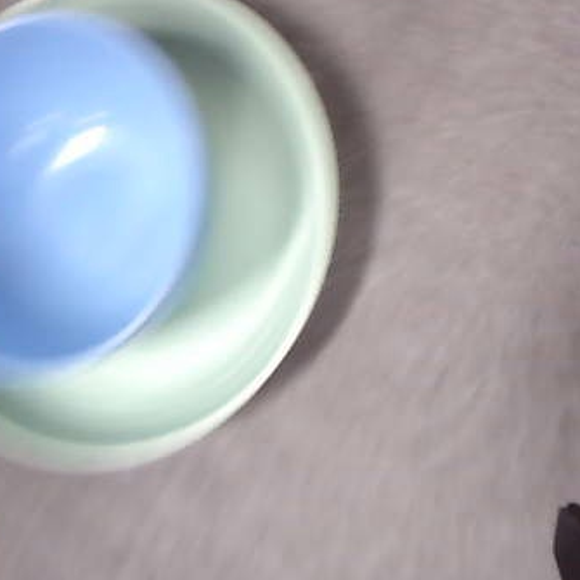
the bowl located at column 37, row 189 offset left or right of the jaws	Left 100 millimetres
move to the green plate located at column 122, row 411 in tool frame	Left 61 millimetres / down 70 millimetres / forward 185 millimetres
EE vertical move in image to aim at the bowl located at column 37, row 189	Up
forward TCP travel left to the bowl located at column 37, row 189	233 millimetres
